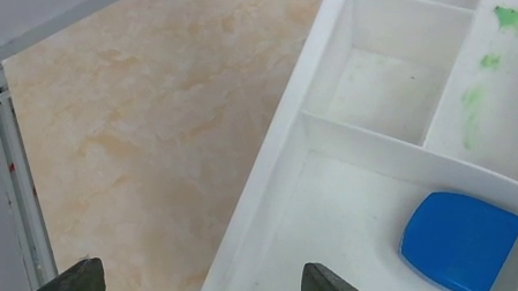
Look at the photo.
(1) Does the right side of the frame lie nearer to the white plastic compartment tray seen at (483, 84) than the left side does?
Solution: yes
(2) Someone sees this photo directly on a screen. Which half, left or right, should they look at to find the eraser?
Solution: right
(3) Panning which way, right or left, would be sensible if you want the eraser centred in the shot?
Solution: right
